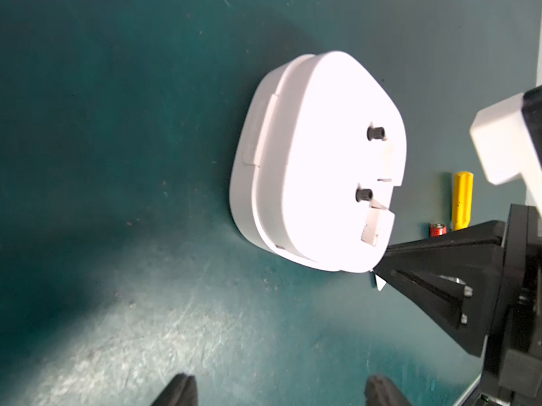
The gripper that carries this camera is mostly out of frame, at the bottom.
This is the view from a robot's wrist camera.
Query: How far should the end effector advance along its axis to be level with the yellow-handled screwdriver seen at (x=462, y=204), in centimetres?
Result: Looking down the gripper's axis, the fingertips are behind the yellow-handled screwdriver seen at (x=462, y=204) by 23.4 centimetres.
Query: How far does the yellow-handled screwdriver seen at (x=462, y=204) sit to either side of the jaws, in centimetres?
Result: Taken left-right from the claw, the yellow-handled screwdriver seen at (x=462, y=204) is located 18.7 centimetres to the right.
